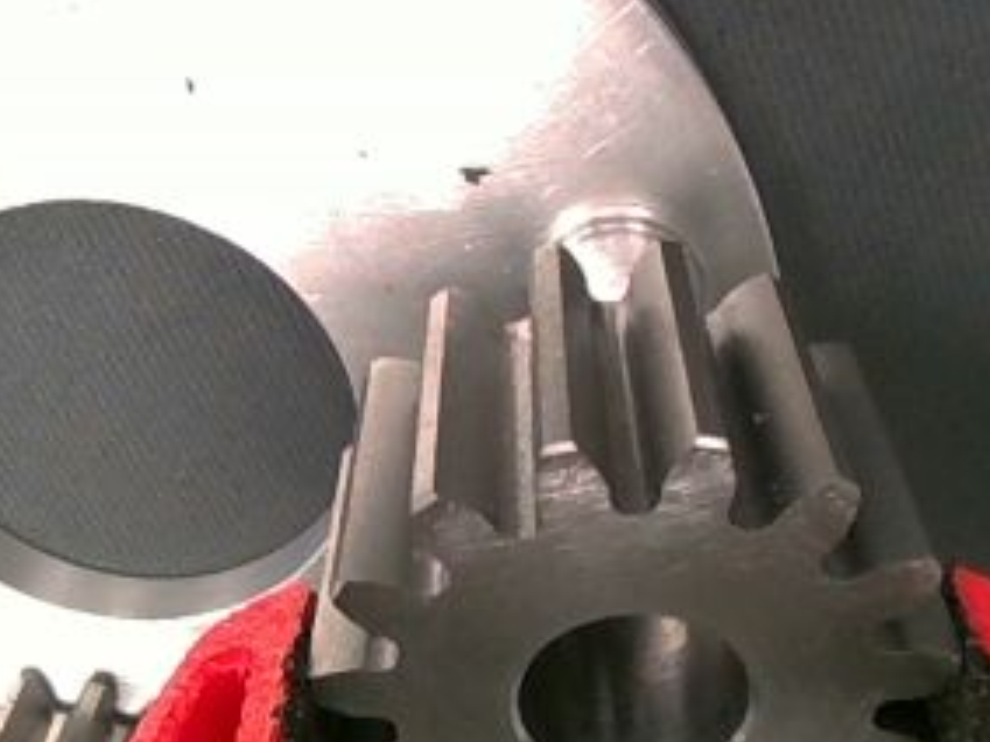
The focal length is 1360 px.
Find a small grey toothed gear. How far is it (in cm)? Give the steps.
Pixel: (690, 701)
Edge pixels: (319, 631), (912, 512)
Size in the image = √((912 - 319)² + (631 - 512)²) = 605 px
Actual size ≈ 3.8 cm
Depth = focal length × actual size / size in the image = 1360 × 3.8 / 605 = 8.5 cm
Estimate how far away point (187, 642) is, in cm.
14.9
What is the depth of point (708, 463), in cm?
7.6
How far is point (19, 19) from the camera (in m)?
0.117
